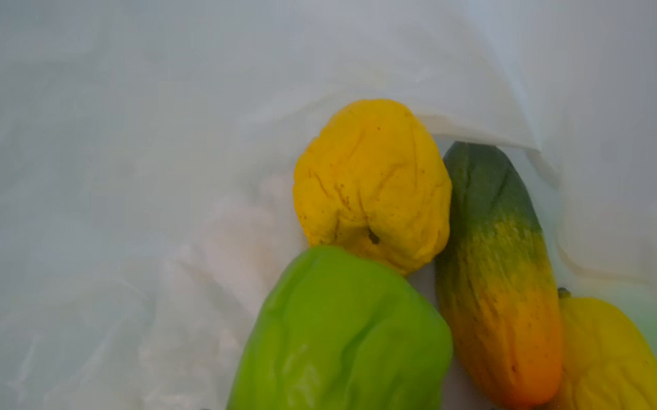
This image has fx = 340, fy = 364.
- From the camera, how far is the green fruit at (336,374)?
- 8.6 cm
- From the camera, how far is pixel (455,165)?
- 15.5 cm
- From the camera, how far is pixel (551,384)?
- 11.4 cm
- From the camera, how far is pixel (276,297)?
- 10.0 cm
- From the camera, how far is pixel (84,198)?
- 17.9 cm
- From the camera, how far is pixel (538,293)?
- 12.4 cm
